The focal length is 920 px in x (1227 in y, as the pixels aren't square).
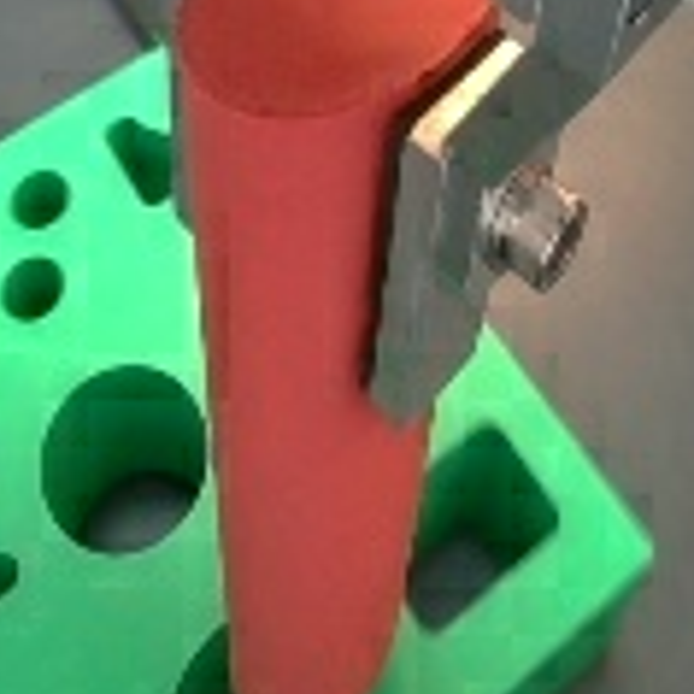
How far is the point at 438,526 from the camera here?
31.6 cm

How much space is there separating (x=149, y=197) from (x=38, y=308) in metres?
0.062

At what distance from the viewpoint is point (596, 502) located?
0.924 ft

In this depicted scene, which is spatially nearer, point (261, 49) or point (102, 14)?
point (261, 49)

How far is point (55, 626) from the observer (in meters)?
0.255

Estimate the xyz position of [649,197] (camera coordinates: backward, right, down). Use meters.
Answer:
(-0.408, 0.127, -0.047)

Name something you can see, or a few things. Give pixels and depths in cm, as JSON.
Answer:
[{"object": "peg", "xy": [302, 344], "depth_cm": 14.0}]

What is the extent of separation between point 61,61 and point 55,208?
115mm

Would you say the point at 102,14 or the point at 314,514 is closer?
the point at 314,514

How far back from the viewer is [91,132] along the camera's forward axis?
344 millimetres

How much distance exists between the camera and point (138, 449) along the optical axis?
32.5cm

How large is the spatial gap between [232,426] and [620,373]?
0.242 meters

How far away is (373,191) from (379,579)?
0.271 ft

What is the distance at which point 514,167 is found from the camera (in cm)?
11.3

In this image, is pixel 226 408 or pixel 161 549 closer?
pixel 226 408

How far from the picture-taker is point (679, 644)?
0.316 m

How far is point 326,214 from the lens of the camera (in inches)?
4.94

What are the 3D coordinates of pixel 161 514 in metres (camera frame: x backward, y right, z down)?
(-0.326, -0.067, 0.045)
